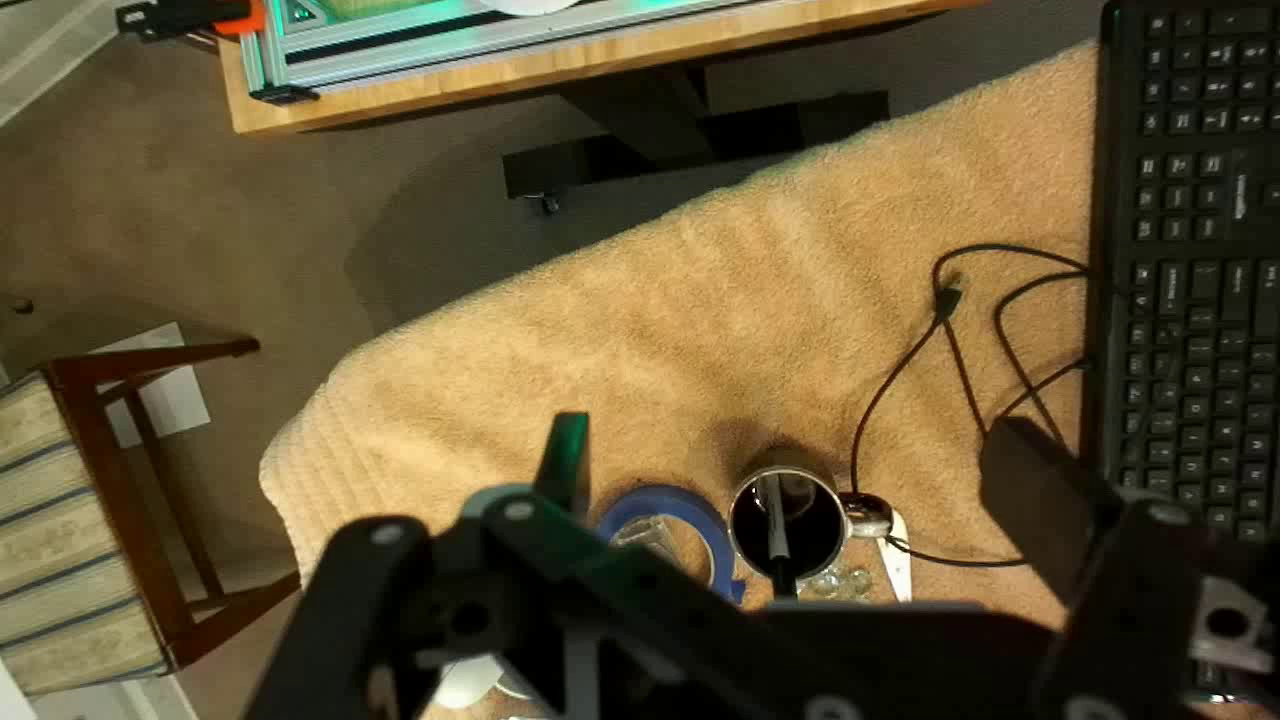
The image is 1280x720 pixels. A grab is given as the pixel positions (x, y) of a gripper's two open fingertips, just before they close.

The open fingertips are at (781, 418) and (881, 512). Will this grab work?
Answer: No

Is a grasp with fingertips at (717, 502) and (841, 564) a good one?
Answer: Yes

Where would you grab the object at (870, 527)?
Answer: [[765, 581], [835, 465]]

